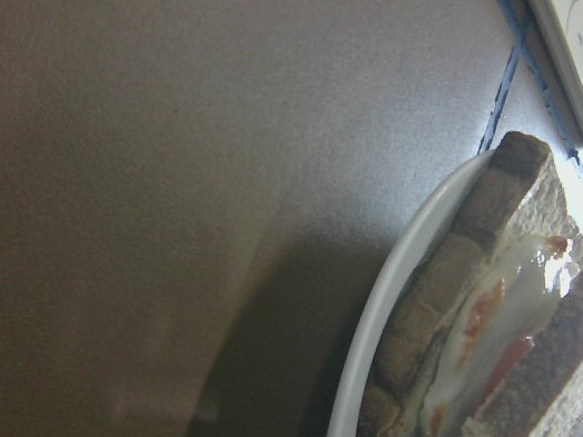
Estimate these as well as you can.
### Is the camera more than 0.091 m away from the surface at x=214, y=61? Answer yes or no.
yes

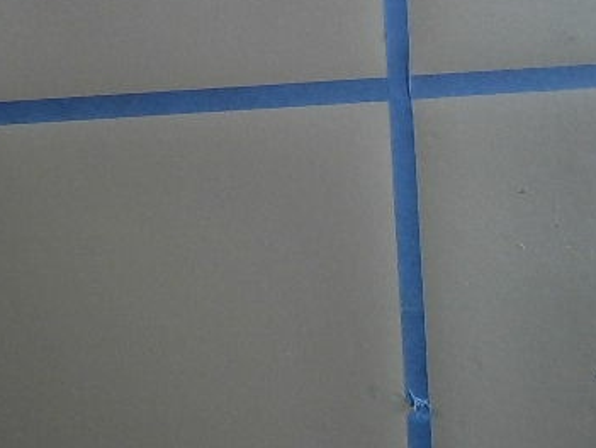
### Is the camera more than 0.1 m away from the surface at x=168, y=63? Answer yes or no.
yes

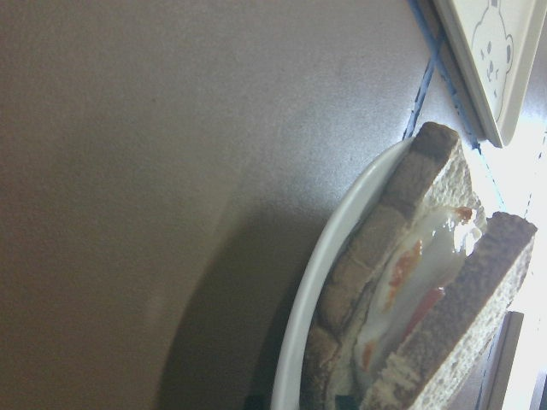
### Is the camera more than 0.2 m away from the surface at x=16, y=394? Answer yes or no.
no

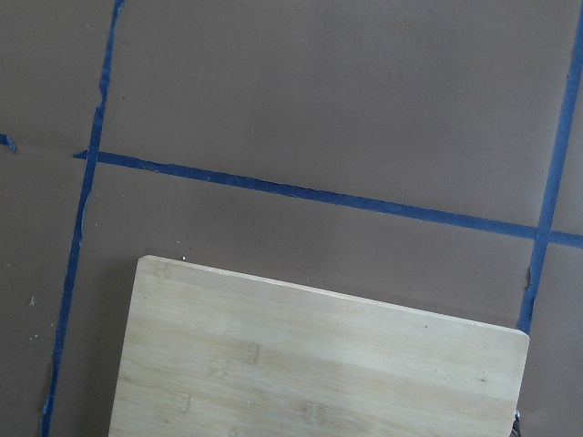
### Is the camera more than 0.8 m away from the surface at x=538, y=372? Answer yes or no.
no

